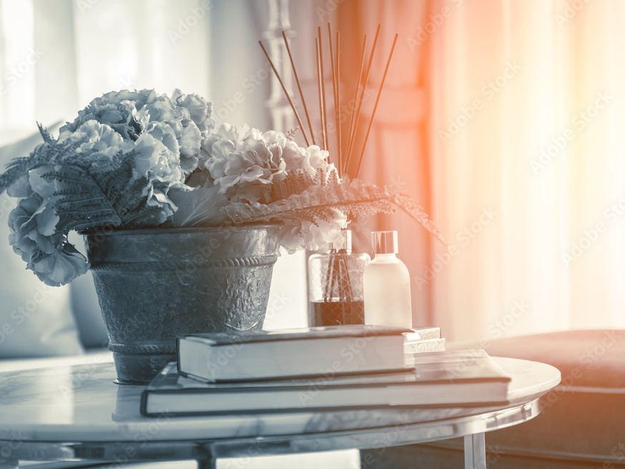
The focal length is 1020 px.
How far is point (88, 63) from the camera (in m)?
2.198
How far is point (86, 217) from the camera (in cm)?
86.9
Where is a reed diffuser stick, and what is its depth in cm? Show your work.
Pixel: (363, 92)
Edges: (354, 177), (378, 24)
Size in the image = sqrt((378 - 354)^2 + (177 - 24)^2) = 155 px
True size: about 16.6 cm
Depth = focal length * true size / size in the image = 1020 * 16.6 / 155 = 109.2 cm
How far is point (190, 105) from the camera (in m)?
0.956
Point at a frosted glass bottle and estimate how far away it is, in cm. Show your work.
Pixel: (386, 284)
Edges: (383, 231), (390, 325)
Size in the image = sqrt((390 - 383)^2 + (325 - 231)^2) = 94 px
True size: about 9.8 cm
Depth = focal length * true size / size in the image = 1020 * 9.8 / 94 = 106.3 cm
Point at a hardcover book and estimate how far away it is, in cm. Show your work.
Pixel: (336, 390)
Edges: (141, 404), (508, 378)
Size in the image = sqrt((508 - 141)^2 + (404 - 378)^2) = 368 px
True size: about 27.1 cm
Depth = focal length * true size / size in the image = 1020 * 27.1 / 368 = 75.1 cm
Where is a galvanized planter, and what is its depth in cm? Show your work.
Pixel: (178, 289)
Edges: (103, 314), (277, 250)
Size in the image = sqrt((277 - 103)^2 + (314 - 250)^2) = 185 px
True size: about 16.1 cm
Depth = focal length * true size / size in the image = 1020 * 16.1 / 185 = 88.8 cm
